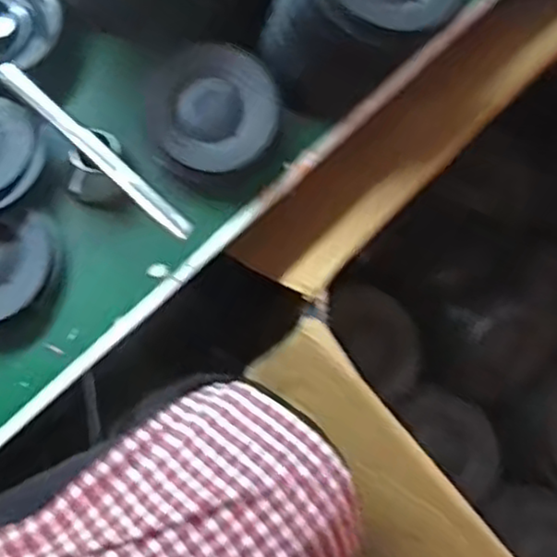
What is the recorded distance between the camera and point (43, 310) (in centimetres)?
53.7

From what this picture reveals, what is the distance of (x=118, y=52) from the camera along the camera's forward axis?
0.556 m

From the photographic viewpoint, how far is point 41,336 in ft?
1.773

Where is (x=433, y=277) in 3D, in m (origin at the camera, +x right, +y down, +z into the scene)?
(0.151, -0.009, 0.755)

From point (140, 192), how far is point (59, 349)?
144 millimetres

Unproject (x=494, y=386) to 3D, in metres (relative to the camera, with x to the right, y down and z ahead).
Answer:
(0.212, 0.100, 0.796)

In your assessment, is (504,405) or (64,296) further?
(504,405)

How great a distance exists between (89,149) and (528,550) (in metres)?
0.570

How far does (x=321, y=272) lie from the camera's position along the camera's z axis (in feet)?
2.118

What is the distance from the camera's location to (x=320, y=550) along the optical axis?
48.4 centimetres

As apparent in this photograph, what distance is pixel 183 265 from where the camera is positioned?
581 millimetres

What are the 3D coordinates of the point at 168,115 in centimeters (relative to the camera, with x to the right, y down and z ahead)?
(-9.3, -13.9, 55.7)

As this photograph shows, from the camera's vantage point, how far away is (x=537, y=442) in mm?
798

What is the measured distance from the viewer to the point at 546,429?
80.2cm

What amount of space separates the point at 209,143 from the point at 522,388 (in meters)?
0.436

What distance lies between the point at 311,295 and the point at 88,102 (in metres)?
0.262

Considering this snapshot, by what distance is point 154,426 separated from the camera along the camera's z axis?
1.610ft

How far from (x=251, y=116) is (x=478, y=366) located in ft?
1.233

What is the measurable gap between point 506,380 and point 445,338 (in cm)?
10.3
